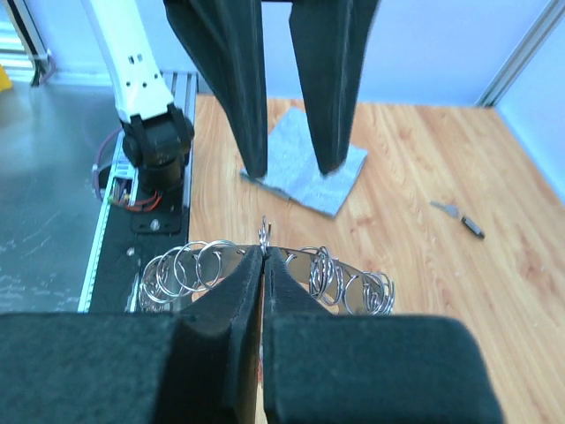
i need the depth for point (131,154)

Close to 44.1 cm.

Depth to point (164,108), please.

That's 43.2 cm.

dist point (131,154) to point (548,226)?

Around 71.5 cm, point to point.

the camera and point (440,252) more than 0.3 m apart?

Yes.

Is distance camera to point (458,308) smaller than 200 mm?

No.

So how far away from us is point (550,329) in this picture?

Its depth is about 49.9 cm.

